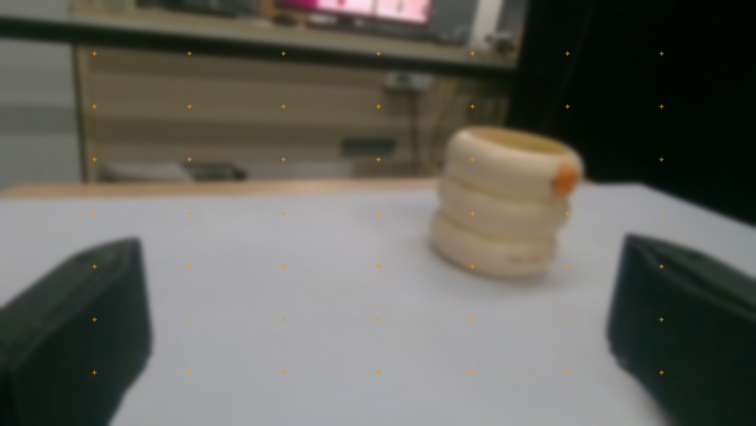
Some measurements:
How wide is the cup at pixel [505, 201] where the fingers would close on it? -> About 3.8 inches
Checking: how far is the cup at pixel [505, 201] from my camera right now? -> About 13.9 inches
